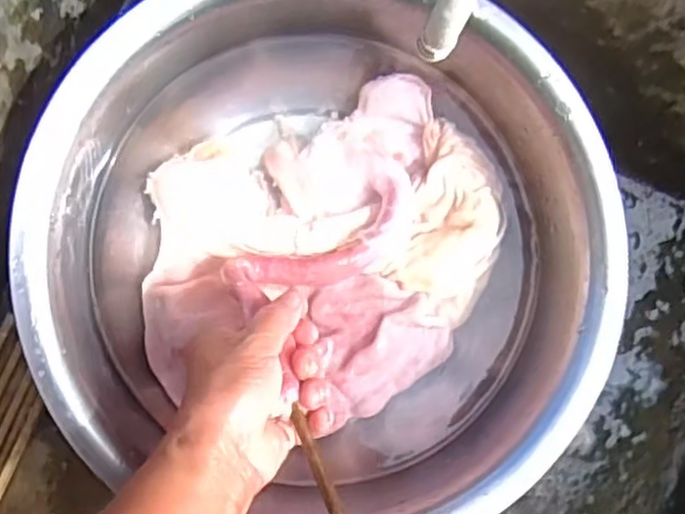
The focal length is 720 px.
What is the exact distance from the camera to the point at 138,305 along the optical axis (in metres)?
0.463

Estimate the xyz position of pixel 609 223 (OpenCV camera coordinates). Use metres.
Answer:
(0.159, -0.020, 0.436)

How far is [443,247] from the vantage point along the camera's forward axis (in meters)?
0.472

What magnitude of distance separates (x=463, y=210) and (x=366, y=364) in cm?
11.9

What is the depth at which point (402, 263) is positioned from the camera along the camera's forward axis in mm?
469

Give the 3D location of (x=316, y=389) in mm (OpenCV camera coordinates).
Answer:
(-14, 71, 385)

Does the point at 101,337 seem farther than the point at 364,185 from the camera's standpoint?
No

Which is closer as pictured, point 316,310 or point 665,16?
point 665,16

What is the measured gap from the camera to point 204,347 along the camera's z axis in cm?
38.2

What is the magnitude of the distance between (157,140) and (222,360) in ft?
0.580

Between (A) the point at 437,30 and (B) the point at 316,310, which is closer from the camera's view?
(A) the point at 437,30

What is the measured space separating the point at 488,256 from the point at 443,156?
0.237 feet

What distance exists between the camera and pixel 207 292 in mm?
452

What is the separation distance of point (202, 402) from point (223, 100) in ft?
0.737

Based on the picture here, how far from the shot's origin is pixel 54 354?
38.0 centimetres

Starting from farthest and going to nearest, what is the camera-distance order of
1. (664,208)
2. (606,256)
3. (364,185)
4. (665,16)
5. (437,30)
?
(664,208), (364,185), (606,256), (665,16), (437,30)

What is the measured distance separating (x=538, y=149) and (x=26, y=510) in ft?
1.331

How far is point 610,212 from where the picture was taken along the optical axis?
435mm

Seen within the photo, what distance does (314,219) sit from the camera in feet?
1.530

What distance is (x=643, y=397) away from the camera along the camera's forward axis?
0.537m

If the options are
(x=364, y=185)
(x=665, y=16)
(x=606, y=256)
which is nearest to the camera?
(x=665, y=16)

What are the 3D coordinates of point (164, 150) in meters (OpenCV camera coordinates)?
(-0.118, -0.070, 0.474)

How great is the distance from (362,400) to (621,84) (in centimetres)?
26.0
